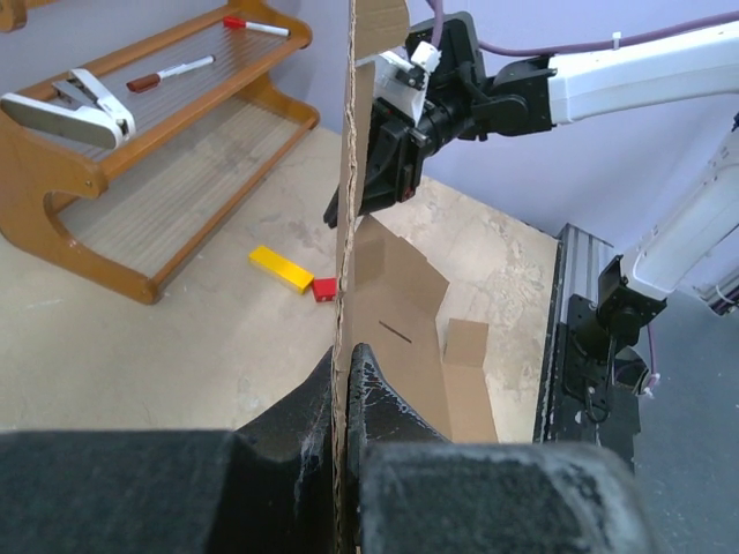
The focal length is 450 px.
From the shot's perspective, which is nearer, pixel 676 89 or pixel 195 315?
pixel 676 89

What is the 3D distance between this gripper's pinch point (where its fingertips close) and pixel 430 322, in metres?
0.454

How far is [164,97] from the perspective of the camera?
0.525 m

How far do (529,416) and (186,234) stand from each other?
1.656ft

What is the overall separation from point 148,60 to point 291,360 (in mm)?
419

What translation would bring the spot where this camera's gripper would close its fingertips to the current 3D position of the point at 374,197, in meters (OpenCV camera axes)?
(0.007, -0.112, 0.324)

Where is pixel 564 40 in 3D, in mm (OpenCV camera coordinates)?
(289, -368, 681)

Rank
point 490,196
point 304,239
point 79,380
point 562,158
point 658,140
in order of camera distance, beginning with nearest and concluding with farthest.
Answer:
point 79,380, point 304,239, point 658,140, point 562,158, point 490,196

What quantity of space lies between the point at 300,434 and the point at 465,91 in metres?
0.430

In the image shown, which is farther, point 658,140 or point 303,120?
point 303,120

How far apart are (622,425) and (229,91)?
2.192ft

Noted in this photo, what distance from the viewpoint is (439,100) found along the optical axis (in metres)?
0.445

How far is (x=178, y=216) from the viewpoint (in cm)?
61.4

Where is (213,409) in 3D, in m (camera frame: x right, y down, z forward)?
(-0.167, 0.132, 0.459)

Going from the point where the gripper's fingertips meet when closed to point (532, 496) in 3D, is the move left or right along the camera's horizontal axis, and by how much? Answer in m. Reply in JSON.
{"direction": "right", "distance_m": 0.019}

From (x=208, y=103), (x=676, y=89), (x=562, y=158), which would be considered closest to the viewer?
(x=676, y=89)

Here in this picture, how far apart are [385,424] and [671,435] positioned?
67.6cm

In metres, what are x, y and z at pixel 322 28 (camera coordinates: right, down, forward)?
(-0.094, -0.451, 0.795)

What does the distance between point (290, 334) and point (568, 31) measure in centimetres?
60.6

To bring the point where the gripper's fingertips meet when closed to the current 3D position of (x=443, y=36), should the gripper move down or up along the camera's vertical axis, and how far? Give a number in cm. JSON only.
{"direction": "up", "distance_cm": 25.7}

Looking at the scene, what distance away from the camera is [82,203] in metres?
0.577

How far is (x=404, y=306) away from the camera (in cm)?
56.4

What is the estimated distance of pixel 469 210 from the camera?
32.38 inches

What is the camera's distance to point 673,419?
0.618 metres

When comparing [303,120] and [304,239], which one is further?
[303,120]

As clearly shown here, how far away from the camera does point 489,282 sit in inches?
27.87

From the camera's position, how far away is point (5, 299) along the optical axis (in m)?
0.472
